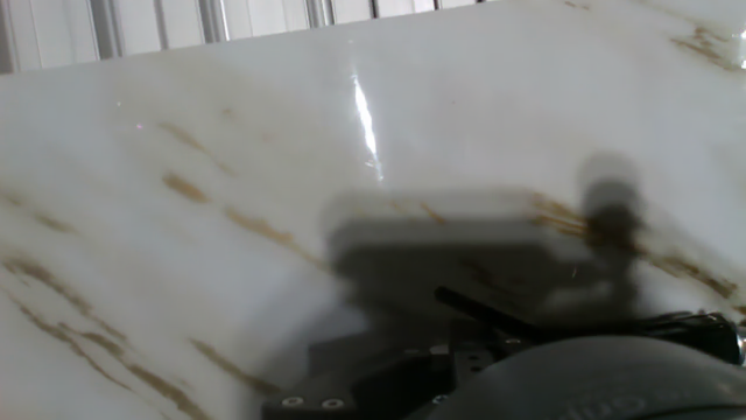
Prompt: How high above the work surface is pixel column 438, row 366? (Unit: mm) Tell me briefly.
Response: It's 102 mm up.

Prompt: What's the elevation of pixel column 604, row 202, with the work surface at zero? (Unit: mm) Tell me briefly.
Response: It's 0 mm up.

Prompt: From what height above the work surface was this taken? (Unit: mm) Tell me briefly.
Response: The camera is at 231 mm.

